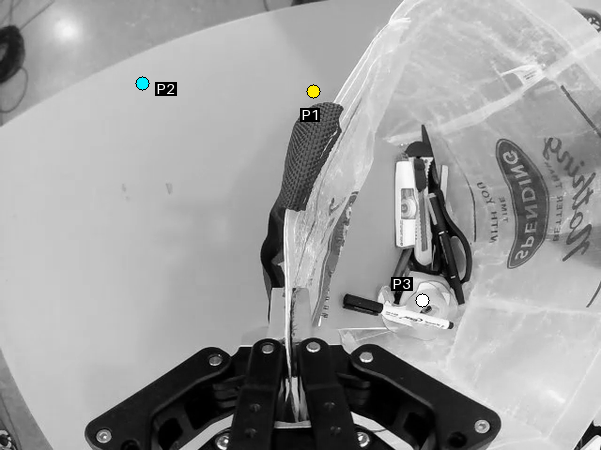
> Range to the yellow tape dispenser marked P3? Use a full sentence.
The camera is separated from the yellow tape dispenser marked P3 by 349 millimeters.
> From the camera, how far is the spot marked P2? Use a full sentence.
The picture puts the spot marked P2 at a depth of 372 millimeters.
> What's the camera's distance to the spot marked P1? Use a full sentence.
The z-distance from the camera to the spot marked P1 is 390 millimeters.
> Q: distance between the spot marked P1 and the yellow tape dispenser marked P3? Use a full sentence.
The spot marked P1 and the yellow tape dispenser marked P3 are 275 millimeters apart.
